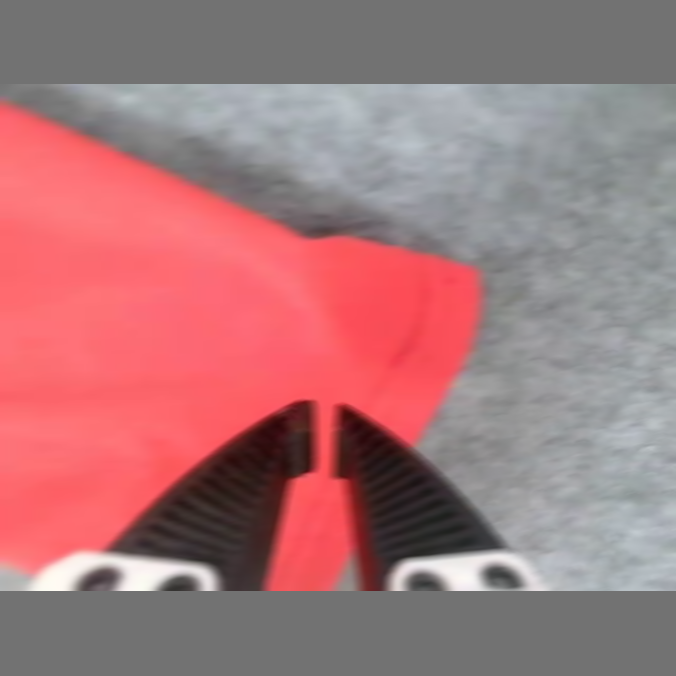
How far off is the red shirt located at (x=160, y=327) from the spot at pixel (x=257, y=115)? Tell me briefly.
Around 6.8 cm, point to point.
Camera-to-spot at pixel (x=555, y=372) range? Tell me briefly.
Its depth is about 16.8 cm.
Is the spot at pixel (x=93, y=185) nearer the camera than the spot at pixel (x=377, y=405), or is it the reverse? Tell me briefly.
The spot at pixel (x=93, y=185) sits closer.
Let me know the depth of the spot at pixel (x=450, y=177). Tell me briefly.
Around 14.4 cm.
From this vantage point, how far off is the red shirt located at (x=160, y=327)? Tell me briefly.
14.6 cm from the camera.
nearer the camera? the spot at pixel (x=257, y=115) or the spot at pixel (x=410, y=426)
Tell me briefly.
Looks like the spot at pixel (x=257, y=115).
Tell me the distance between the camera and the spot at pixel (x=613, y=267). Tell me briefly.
15.7 cm, roughly.
